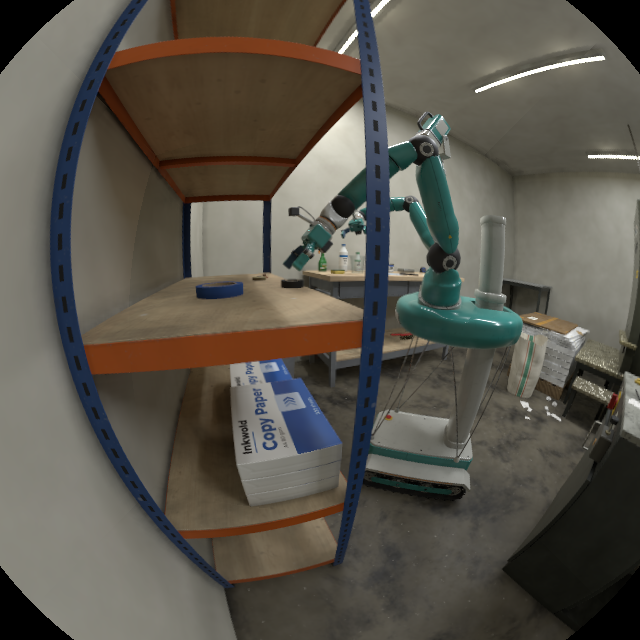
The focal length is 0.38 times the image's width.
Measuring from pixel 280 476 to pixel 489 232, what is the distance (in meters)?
0.988

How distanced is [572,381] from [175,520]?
8.654ft

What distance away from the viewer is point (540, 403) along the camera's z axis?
138.9 centimetres

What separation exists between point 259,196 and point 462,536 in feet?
6.115

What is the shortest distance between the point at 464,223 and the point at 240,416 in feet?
11.812

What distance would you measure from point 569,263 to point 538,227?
0.890m

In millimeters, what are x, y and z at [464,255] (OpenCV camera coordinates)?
(2064, -921, 2971)

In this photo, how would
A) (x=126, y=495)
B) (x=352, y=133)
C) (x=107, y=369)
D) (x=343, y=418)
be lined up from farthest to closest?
(x=352, y=133) → (x=343, y=418) → (x=126, y=495) → (x=107, y=369)

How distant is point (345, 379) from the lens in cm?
206.9

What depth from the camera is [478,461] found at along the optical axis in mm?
1014

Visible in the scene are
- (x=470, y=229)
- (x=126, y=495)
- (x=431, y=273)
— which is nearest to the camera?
(x=126, y=495)

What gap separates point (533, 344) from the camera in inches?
56.31

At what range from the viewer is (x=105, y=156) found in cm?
23.8

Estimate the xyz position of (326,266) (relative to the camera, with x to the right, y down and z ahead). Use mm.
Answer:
(57, -472, 2110)

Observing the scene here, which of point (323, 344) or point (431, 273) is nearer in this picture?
point (323, 344)

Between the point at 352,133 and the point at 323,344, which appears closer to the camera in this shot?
the point at 323,344

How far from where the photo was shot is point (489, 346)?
63.6 centimetres

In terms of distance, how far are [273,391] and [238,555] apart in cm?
65.4

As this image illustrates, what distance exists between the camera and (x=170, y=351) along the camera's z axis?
24.6 centimetres

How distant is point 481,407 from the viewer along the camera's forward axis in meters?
1.511

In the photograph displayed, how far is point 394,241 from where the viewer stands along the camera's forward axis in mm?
2497

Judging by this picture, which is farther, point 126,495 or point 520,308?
point 520,308

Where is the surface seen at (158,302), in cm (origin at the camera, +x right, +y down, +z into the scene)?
(-35.3, -3.8, 45.0)
